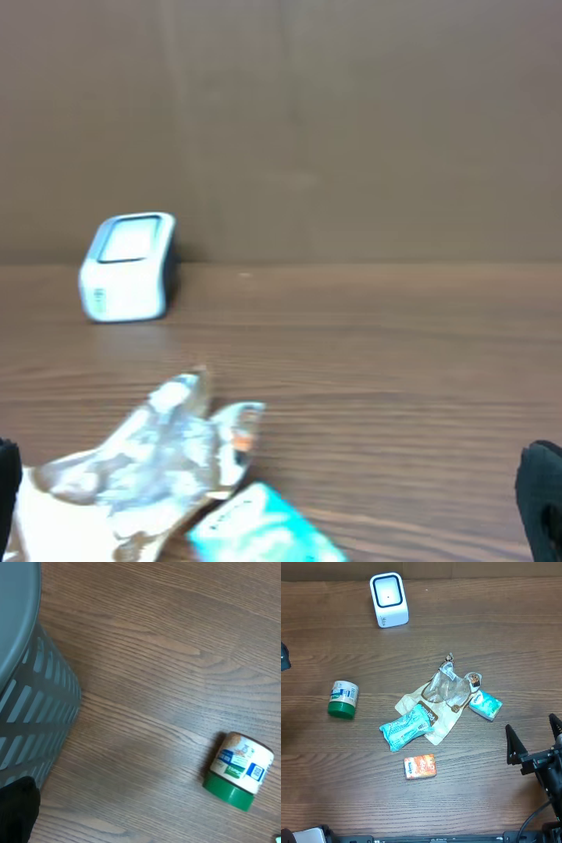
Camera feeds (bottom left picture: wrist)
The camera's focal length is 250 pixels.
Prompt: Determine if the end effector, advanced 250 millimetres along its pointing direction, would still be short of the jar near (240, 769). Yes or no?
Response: no

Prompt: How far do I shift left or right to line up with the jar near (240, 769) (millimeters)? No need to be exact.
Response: 90 millimetres right

